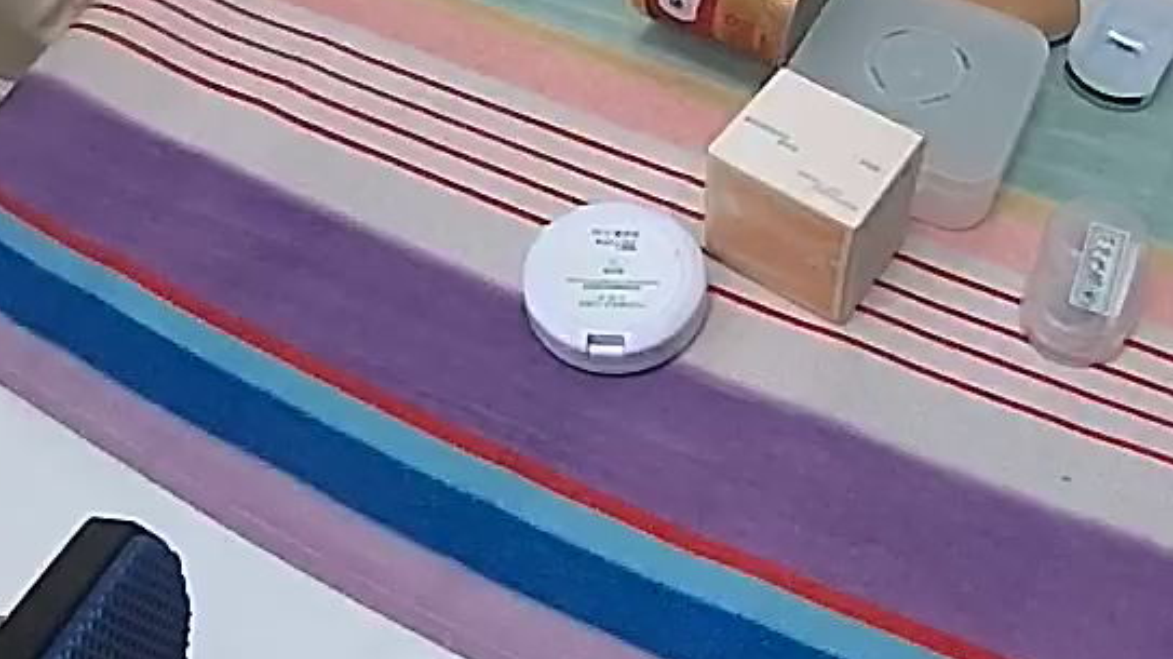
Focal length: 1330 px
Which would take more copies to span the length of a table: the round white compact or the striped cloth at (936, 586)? the round white compact
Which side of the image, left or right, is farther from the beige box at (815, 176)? left
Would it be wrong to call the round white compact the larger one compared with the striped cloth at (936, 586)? yes
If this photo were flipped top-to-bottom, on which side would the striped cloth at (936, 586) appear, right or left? right
